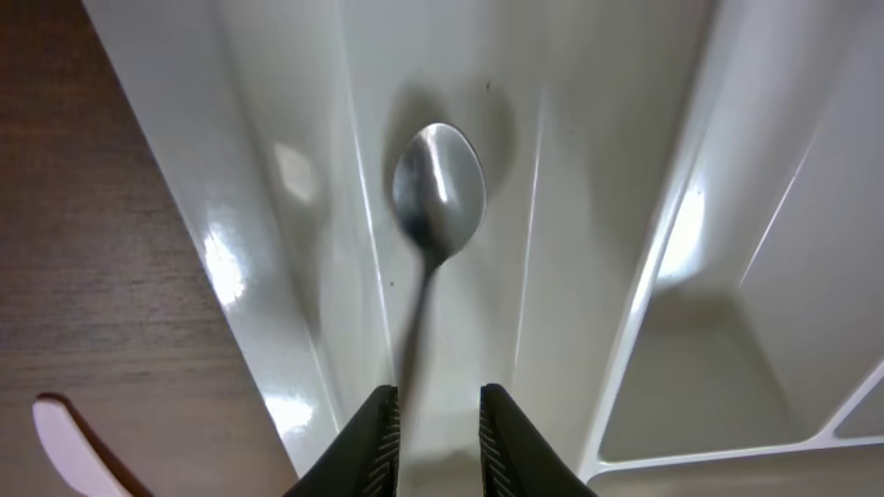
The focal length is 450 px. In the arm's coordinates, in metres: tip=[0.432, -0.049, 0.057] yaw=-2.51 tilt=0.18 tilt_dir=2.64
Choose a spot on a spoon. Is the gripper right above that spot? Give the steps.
Spoon: pixel (437, 173)
Going straight down, the gripper lands at: (426, 246)
Offset right in the image ≈ 0.004 m
Offset up in the image ≈ 0.026 m
Image right, in the arm's axes = (cos(yaw), sin(yaw)) = (cos(-2.51), sin(-2.51)) = (-0.807, -0.590)
Image up, in the arm's axes = (-sin(yaw), cos(yaw)) = (0.590, -0.807)
Move = offset right × image right + offset up × image up = 0.004 × (-0.807, -0.590) + 0.026 × (0.590, -0.807) = (0.012, -0.023) m
Goal = tip + move = (0.432, -0.049) + (0.012, -0.023) = (0.444, -0.072) m
Length of the move = √(0.012² + (-0.023)²) = 0.026 m
Lined up (within 0.02 m)? 0.026 ≥ 0.02, so no
